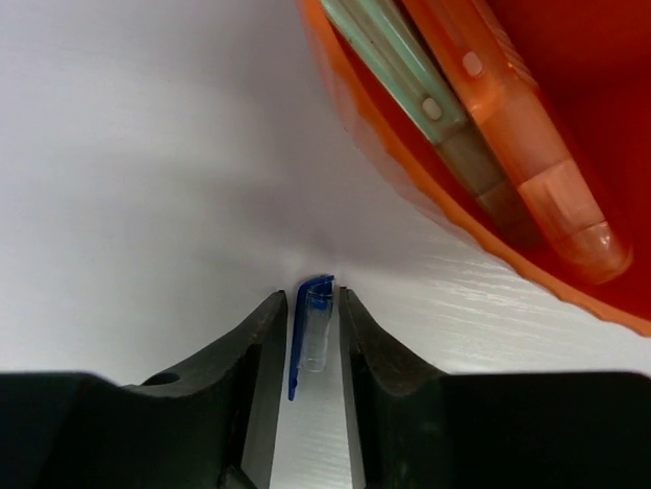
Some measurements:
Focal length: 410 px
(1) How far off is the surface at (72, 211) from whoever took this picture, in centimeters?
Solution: That's 15.2 cm.
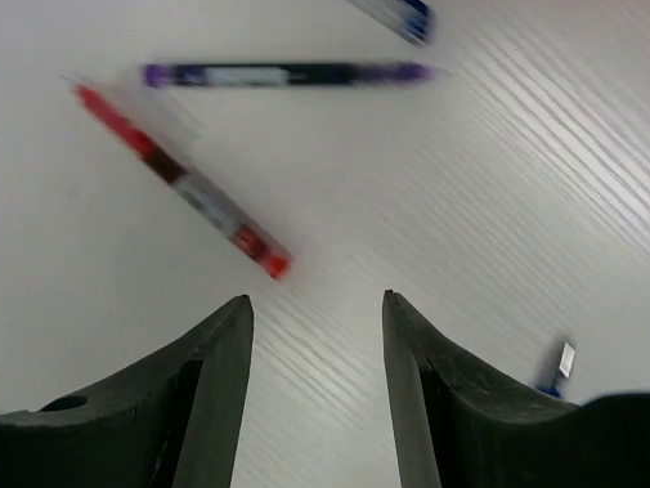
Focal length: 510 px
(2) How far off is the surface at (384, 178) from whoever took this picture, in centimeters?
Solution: That's 21.0 cm.
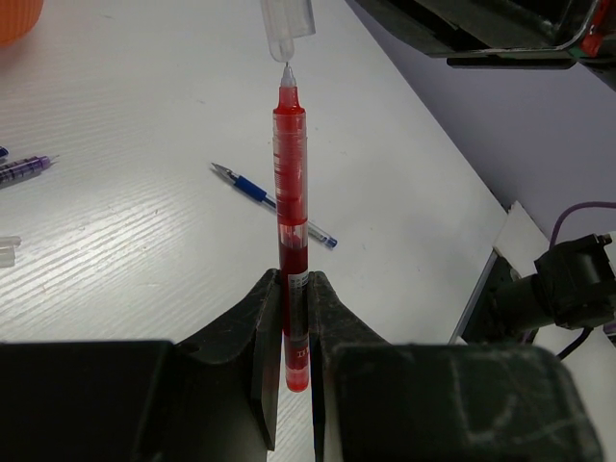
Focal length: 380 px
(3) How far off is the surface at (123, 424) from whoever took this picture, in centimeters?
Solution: That's 3.3 cm.
